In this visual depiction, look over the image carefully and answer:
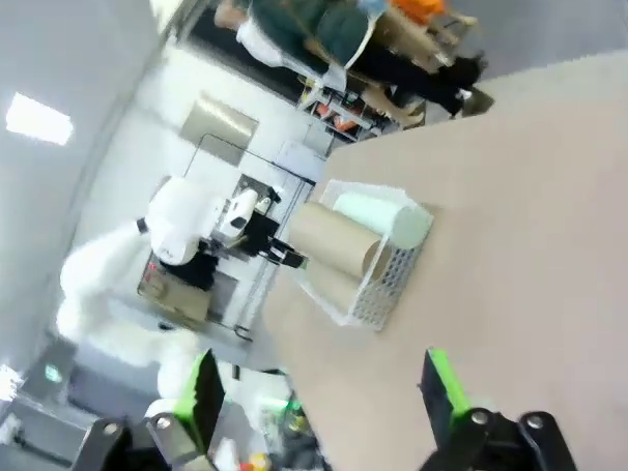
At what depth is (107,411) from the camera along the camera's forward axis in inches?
161.00

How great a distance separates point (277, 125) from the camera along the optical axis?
4.100 metres

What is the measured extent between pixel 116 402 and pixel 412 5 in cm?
542.4

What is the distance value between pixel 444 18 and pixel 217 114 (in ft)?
8.377

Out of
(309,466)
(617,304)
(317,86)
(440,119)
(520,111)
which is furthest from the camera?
(317,86)

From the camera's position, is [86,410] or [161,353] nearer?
[161,353]

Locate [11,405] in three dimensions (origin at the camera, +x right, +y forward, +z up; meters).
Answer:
(-2.981, 2.545, -1.646)

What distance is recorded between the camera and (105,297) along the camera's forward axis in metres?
0.835

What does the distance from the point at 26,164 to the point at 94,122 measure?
1.091 metres

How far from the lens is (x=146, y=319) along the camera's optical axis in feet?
12.201

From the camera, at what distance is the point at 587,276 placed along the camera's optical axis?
274 millimetres

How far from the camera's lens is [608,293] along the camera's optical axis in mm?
247

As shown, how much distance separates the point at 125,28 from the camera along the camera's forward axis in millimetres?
2561

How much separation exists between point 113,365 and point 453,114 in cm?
412.2

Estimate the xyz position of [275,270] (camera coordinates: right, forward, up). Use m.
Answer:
(-0.450, 4.319, -0.407)

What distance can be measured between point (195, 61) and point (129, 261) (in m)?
3.663

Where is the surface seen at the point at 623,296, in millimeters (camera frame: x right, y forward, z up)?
(254, 231, -49)

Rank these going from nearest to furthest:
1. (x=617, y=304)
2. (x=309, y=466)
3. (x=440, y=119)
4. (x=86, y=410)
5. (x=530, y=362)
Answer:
(x=617, y=304), (x=530, y=362), (x=309, y=466), (x=440, y=119), (x=86, y=410)

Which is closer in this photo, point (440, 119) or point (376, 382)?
point (376, 382)

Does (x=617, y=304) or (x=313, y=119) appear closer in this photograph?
(x=617, y=304)

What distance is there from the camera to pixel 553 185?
0.349 m

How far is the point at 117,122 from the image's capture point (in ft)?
11.610

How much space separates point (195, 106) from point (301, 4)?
241.5cm
